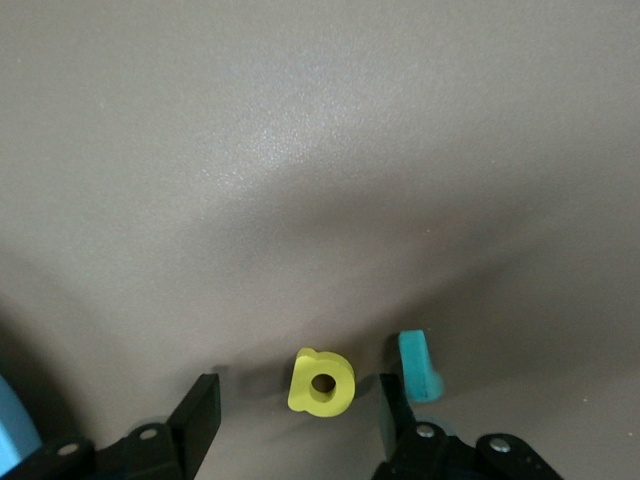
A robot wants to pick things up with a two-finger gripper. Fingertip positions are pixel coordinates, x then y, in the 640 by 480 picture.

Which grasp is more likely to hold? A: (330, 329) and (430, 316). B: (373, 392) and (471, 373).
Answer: B

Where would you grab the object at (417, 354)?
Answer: [[375, 376], [460, 354]]

